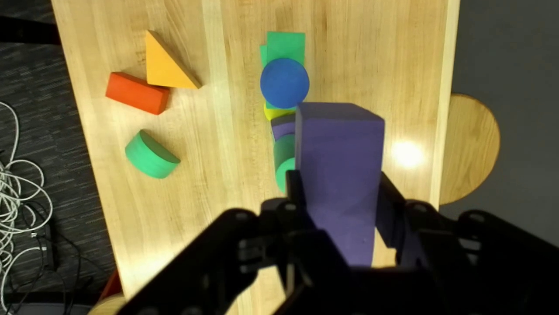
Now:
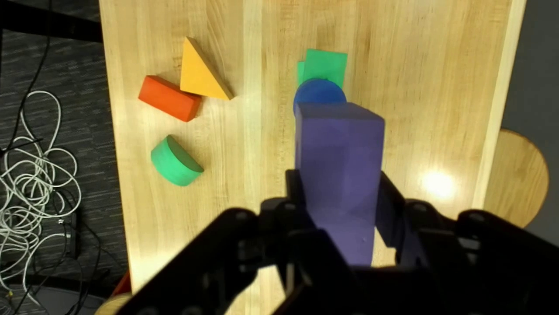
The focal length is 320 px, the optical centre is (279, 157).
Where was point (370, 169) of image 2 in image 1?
moved
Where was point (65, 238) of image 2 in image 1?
[41, 251]
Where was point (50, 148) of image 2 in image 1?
[12, 160]
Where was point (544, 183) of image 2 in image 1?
[497, 140]
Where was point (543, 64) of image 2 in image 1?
[488, 31]
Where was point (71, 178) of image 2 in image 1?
[39, 189]
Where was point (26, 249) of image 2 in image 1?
[0, 268]
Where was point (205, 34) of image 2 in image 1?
[166, 26]
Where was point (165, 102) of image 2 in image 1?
[134, 97]
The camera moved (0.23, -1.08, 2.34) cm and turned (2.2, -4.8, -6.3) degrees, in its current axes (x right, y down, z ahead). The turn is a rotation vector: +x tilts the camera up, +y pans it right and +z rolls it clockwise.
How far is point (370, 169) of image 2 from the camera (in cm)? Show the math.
Same point in image 1: it moved, so can't triangulate
Estimated depth ≈ 15.6 cm
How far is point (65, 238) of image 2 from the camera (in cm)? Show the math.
Same point in image 1: (41, 251)
Lens distortion: small
With the camera's turn undone = (41, 251) rotated by (-2.2, 4.8, 6.3) degrees = (69, 235)
Shift in x = 69 − 65 = 4 px, too small to triangulate
Estimated depth ≈ 145.8 cm
